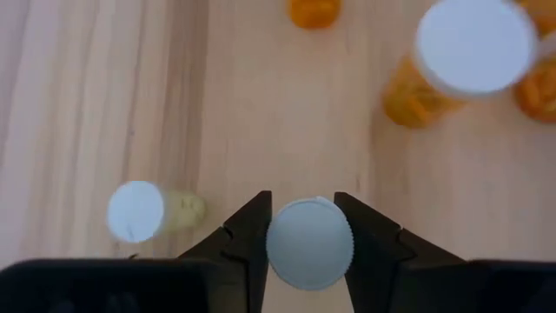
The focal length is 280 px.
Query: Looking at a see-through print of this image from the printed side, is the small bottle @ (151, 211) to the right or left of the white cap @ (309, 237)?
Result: Left
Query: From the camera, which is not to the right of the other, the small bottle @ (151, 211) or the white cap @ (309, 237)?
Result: The small bottle
